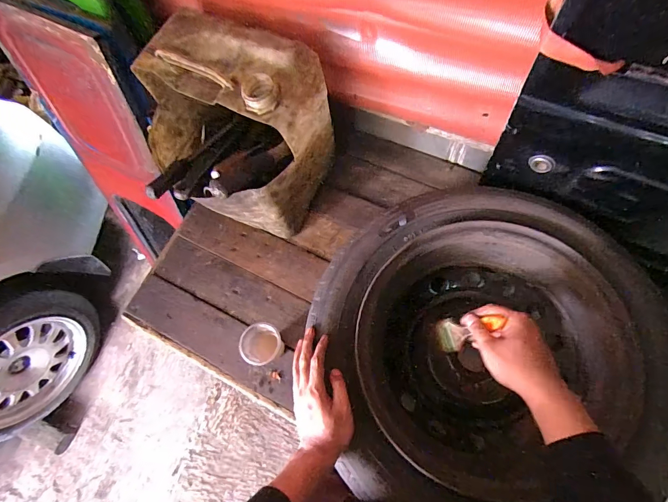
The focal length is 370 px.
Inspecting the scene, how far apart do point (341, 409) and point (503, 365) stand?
0.689 ft

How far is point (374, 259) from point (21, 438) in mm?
1571

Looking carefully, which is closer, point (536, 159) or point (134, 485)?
point (536, 159)

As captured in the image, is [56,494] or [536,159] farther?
[56,494]

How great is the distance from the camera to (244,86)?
1.890ft

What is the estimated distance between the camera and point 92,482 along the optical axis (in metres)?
1.352

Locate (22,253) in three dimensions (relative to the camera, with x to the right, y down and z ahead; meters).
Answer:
(-0.943, 0.010, 1.158)

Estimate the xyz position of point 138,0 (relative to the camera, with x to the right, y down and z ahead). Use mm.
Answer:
(-339, -435, 674)

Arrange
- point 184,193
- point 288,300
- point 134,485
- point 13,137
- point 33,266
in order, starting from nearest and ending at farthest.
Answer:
point 184,193 < point 288,300 < point 13,137 < point 33,266 < point 134,485

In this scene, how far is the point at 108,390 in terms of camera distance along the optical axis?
1.466 metres

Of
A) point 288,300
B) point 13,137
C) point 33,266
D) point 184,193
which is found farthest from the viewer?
point 33,266

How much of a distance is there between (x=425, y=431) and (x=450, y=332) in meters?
0.171

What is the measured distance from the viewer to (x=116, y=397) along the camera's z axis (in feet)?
4.759

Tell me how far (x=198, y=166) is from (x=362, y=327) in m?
0.423

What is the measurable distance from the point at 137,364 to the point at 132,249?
1.543ft

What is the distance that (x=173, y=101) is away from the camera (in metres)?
0.726

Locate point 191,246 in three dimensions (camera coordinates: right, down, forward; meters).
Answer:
(-0.306, -0.009, 0.815)

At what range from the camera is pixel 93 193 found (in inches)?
52.72

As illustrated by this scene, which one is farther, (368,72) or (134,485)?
(134,485)

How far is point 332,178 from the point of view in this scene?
831mm

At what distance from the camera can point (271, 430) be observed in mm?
1259

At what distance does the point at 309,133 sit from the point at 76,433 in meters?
1.499

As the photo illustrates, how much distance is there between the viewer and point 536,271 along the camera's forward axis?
1.914ft
